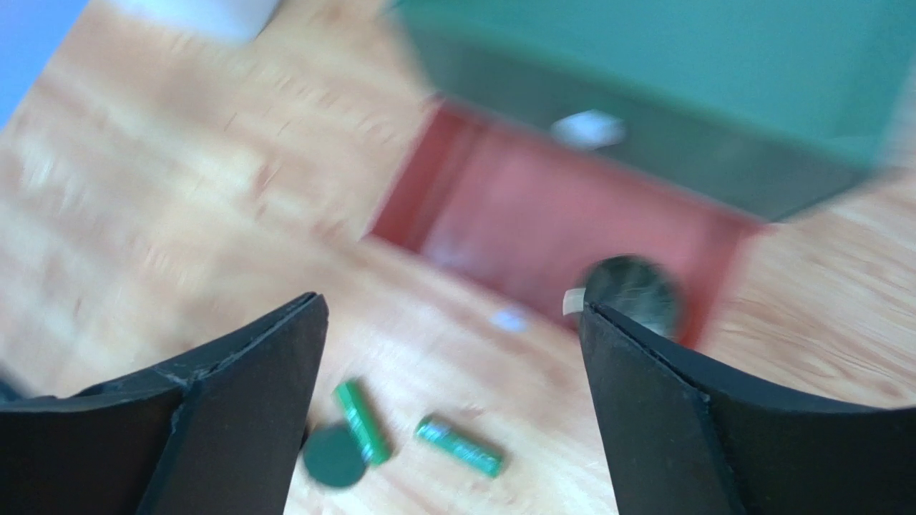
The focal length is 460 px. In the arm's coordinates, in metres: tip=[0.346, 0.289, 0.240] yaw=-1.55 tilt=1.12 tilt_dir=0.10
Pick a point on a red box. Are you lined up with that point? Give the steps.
Red box: at (515, 204)
Where the gripper would land if lowered straight down: (499, 340)
Error right in the image ~ 0.018 m
Error up in the image ~ 0.090 m
Image right, in the arm's axes = (cos(yaw), sin(yaw)) = (cos(-1.55), sin(-1.55)) = (0.021, -1.000)
Image up, in the arm's axes = (-sin(yaw), cos(yaw)) = (1.000, 0.021)
Move = error right * image right + error up * image up = 0.018 * (0.021, -1.000) + 0.090 * (1.000, 0.021) = (0.090, -0.016) m
Target = tip + move = (0.346, 0.289) + (0.090, -0.016) = (0.436, 0.273) m
Distance to move = sqrt(0.090**2 + (-0.016)**2) = 0.091 m
Lined up (within 0.02 m)? 0.091 >= 0.02, so no
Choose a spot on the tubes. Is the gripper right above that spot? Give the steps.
Tubes: at (363, 420)
Where the gripper would land if lowered straight down: (499, 340)
Error right in the image ~ -0.106 m
Error up in the image ~ -0.061 m
Image right, in the arm's axes = (cos(yaw), sin(yaw)) = (cos(-1.55), sin(-1.55)) = (0.021, -1.000)
Image up, in the arm's axes = (-sin(yaw), cos(yaw)) = (1.000, 0.021)
Move = error right * image right + error up * image up = -0.106 * (0.021, -1.000) + (-0.061) * (1.000, 0.021) = (-0.063, 0.105) m
Target = tip + move = (0.346, 0.289) + (-0.063, 0.105) = (0.283, 0.394) m
Distance to move = sqrt((-0.063)**2 + 0.105**2) = 0.122 m
Lined up (within 0.02 m)? 0.122 >= 0.02, so no
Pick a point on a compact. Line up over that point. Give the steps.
Compact: at (333, 455)
Where the gripper would land if lowered straight down: (499, 340)
Error right in the image ~ -0.133 m
Error up in the image ~ -0.088 m
Image right, in the arm's axes = (cos(yaw), sin(yaw)) = (cos(-1.55), sin(-1.55)) = (0.021, -1.000)
Image up, in the arm's axes = (-sin(yaw), cos(yaw)) = (1.000, 0.021)
Move = error right * image right + error up * image up = -0.133 * (0.021, -1.000) + (-0.088) * (1.000, 0.021) = (-0.091, 0.131) m
Target = tip + move = (0.346, 0.289) + (-0.091, 0.131) = (0.255, 0.420) m
Distance to move = sqrt((-0.091)**2 + 0.131**2) = 0.160 m
Lined up before the move (within 0.02 m)? 0.160 >= 0.02, so no
